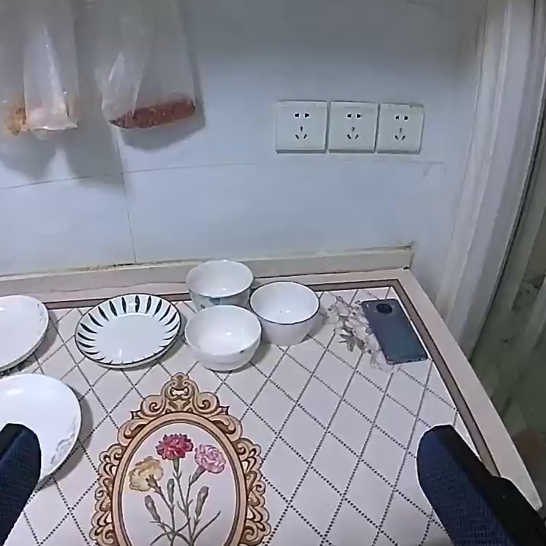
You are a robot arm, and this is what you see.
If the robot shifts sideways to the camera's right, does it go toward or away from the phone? toward
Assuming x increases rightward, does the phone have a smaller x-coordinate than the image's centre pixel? no
